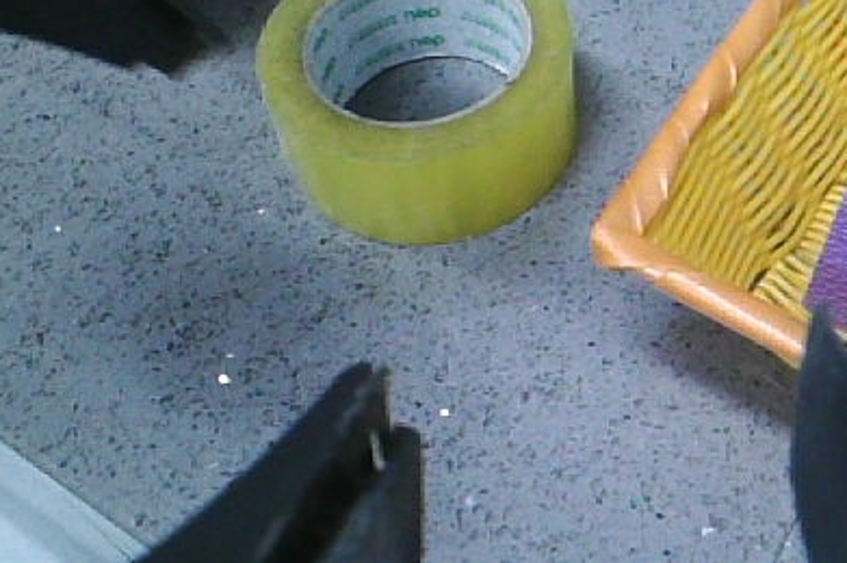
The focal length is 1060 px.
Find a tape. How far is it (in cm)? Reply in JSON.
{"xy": [442, 178], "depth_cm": 35.2}
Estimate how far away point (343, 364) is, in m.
0.350
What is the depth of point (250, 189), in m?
0.397
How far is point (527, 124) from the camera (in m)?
0.358
